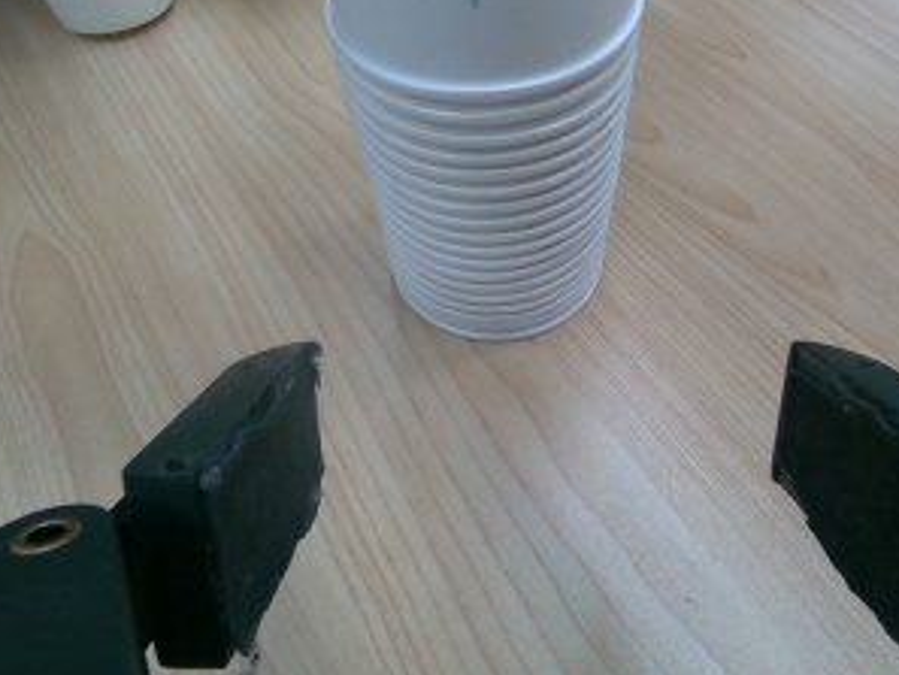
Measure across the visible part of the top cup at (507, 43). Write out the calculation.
Actual span ~ 5.8 cm
Edge pixels: (340, 43), (619, 43)
Apparent span = 619 - 340 = 279 px
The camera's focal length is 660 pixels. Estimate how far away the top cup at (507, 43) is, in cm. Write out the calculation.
Distance = focal length * actual span / apparent span = 660 * 5.8 / 279 = 13.7 cm
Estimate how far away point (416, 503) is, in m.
0.19
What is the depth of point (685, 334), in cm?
21.1
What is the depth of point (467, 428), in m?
0.20
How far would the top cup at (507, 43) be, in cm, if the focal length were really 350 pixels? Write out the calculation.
Distance = focal length * actual span / apparent span = 350 * 5.8 / 279 = 7.3 cm
